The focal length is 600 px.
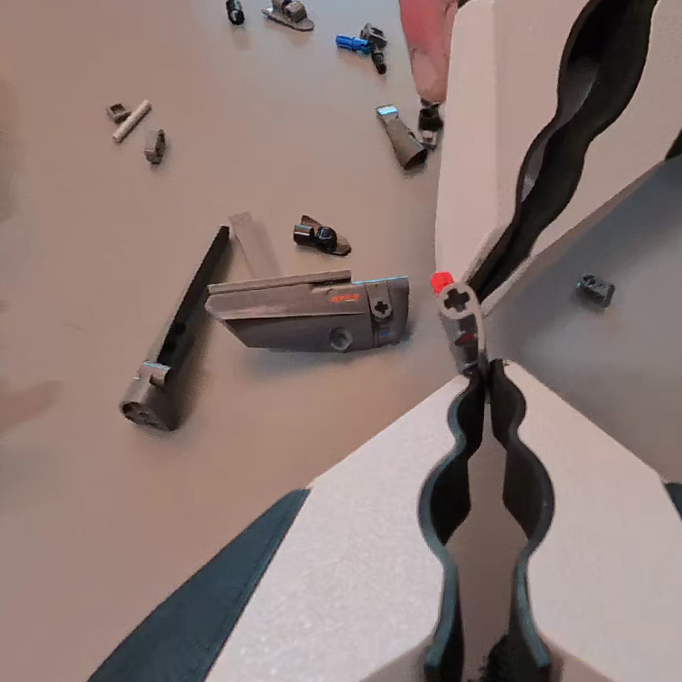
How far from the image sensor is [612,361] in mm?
229

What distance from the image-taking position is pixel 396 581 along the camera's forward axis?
75 millimetres

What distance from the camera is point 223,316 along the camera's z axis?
0.727ft

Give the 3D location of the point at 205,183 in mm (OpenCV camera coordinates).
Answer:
(-51, -62, 283)

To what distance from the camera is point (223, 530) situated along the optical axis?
0.676ft

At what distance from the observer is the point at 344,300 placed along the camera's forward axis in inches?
8.90

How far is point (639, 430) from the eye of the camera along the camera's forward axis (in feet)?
0.70

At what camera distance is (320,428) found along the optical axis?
0.22 m

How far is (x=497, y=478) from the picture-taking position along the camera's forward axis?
0.21 m

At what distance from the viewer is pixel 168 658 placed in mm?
71
